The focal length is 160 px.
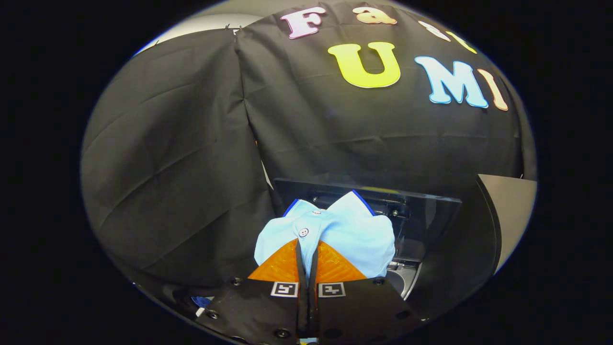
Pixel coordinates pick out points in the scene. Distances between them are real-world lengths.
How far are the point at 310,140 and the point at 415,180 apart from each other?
605mm

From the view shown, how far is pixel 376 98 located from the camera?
58.8 cm

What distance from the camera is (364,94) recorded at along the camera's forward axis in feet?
1.95

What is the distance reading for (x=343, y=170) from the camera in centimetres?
80.9

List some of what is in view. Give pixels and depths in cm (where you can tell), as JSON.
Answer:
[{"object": "light blue shirt", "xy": [345, 230]}, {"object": "washing machine", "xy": [407, 280], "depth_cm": 22.1}]

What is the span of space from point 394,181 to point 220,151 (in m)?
0.87

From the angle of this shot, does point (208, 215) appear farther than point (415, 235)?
Yes

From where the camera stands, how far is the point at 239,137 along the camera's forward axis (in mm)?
672

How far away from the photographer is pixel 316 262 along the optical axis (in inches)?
3.80

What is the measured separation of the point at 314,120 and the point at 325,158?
22.8 cm

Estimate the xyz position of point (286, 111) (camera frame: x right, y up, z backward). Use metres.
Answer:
(-0.119, 0.374, -0.693)

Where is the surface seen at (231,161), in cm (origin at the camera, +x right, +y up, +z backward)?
(-36.6, 9.1, -65.5)

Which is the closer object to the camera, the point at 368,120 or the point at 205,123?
the point at 205,123

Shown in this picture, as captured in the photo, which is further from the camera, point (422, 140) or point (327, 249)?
point (422, 140)

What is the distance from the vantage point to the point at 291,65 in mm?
574

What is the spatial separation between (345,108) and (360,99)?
90 mm

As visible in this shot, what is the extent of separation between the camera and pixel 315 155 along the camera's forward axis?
0.80m

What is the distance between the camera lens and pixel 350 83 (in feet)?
1.92
